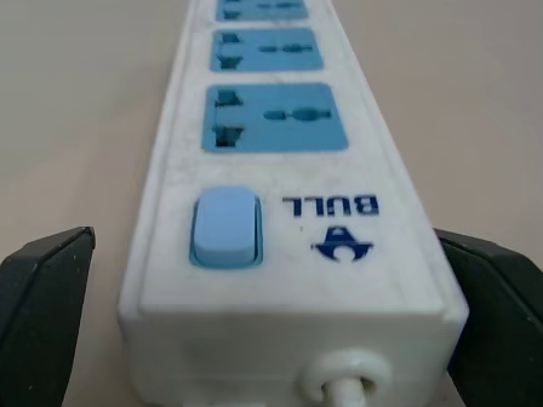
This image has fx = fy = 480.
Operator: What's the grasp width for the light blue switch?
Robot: 1.1 cm
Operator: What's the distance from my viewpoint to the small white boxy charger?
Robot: 7.5 cm
